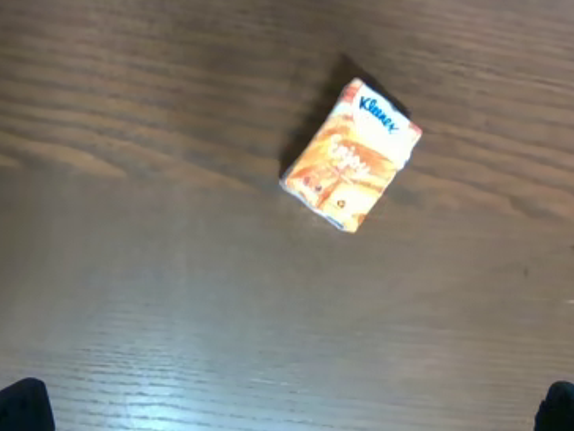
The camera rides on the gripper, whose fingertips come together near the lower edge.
The forward distance from the fingertips along the approach axis to the orange packet is eight inches.
